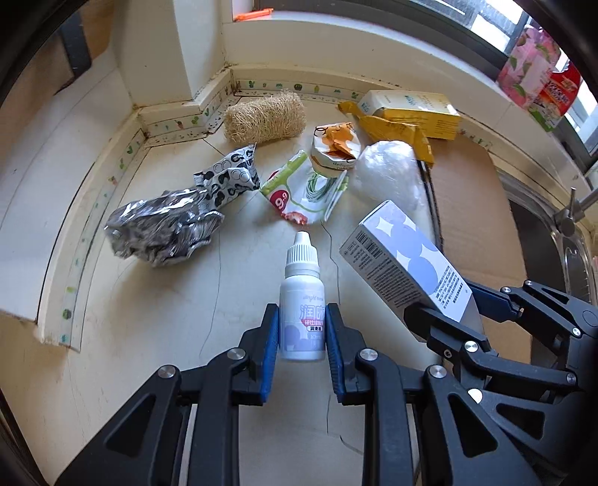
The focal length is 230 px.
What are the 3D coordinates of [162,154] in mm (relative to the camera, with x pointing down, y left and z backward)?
(-111, 153, -211)

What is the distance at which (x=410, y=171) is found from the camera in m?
0.161

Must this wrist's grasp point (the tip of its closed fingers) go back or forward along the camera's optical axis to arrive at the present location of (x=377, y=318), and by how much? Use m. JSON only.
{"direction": "forward", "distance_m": 0.032}

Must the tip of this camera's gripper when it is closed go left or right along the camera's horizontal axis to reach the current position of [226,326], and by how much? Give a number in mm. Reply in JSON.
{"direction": "left", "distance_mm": 51}

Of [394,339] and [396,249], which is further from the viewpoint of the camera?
[394,339]

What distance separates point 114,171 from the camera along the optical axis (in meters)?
0.181

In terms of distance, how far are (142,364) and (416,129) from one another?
12.67 inches

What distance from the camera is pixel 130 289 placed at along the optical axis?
15.5cm

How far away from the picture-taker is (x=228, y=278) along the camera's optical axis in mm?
166

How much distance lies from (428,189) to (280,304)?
0.198m

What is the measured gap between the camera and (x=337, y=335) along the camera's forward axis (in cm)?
9.1

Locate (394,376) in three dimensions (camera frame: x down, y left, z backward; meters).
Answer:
(0.042, -0.032, -0.065)

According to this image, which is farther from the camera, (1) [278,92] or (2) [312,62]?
(1) [278,92]

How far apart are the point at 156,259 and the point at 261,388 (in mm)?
127

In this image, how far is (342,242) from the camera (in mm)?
183

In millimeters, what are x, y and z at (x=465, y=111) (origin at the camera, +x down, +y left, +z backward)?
(-225, -266, -239)

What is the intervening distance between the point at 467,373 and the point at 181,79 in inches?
12.53

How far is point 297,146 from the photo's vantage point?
222mm

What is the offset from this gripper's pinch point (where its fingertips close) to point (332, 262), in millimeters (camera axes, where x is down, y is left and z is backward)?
(-28, -27, -46)

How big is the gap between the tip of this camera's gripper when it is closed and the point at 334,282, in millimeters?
51

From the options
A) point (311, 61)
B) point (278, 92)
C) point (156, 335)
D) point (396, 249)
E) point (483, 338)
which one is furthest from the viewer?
point (278, 92)

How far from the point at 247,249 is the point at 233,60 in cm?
27.2

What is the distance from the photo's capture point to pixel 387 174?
0.533ft

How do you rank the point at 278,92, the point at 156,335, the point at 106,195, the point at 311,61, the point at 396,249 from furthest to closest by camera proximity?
the point at 278,92, the point at 311,61, the point at 106,195, the point at 156,335, the point at 396,249

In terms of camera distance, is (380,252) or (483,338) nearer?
(483,338)

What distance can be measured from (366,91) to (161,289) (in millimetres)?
336

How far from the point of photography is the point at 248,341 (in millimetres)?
88
